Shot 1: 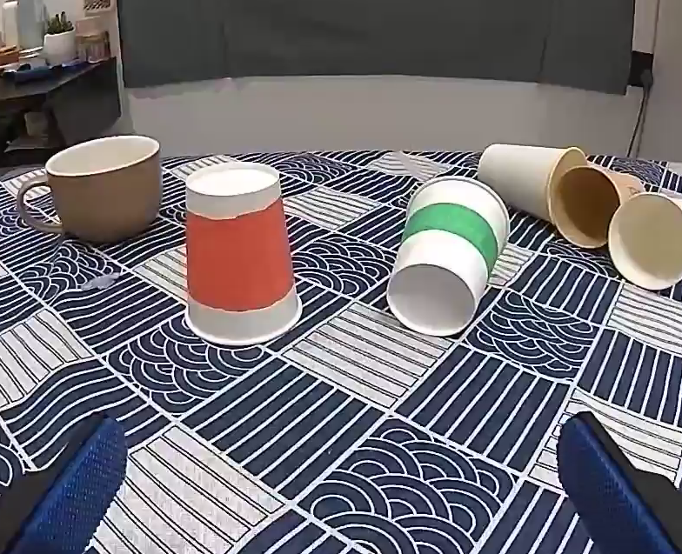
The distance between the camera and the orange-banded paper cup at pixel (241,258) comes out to 11.4 inches.
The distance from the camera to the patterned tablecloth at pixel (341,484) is 8.9 inches.
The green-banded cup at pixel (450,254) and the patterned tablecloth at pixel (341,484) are 5.5 inches apart.
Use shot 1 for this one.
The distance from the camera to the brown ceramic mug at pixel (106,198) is 15.1 inches.
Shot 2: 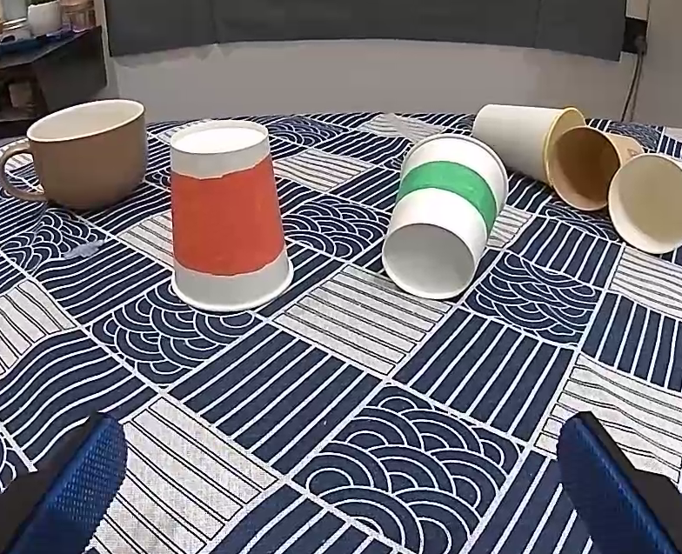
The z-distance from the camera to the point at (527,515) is 7.5 inches.
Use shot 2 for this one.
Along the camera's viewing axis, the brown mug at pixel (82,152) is 14.0 inches out.
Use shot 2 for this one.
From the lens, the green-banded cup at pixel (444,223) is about 11.0 inches away.
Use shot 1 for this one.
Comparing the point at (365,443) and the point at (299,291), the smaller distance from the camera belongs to the point at (365,443).
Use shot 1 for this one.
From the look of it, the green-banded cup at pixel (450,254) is 11.7 inches from the camera.
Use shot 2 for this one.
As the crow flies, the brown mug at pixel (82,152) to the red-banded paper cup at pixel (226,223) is 6.5 inches.
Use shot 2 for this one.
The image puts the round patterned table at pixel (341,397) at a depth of 9.6 inches.
